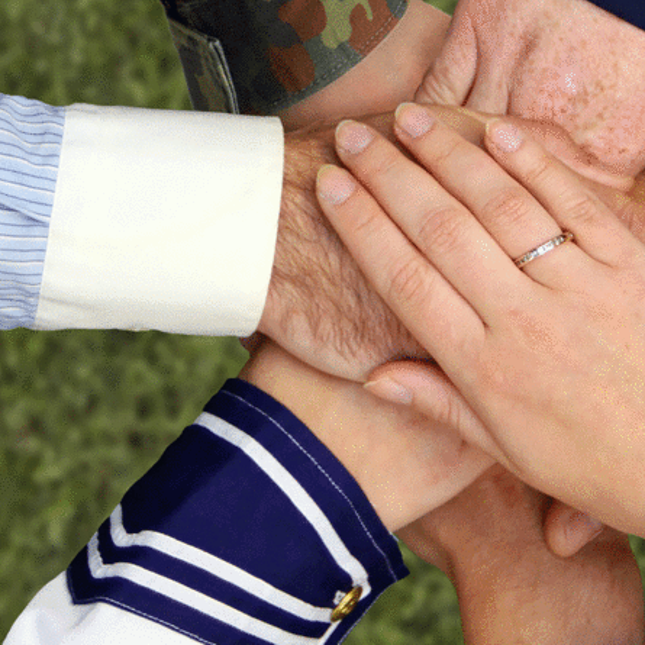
Input: How far off is the white shirt cuff @ (161,221) from whoever took this picture (metres)? Roughly is fine.
Output: The white shirt cuff @ (161,221) sits about 0.47m away.
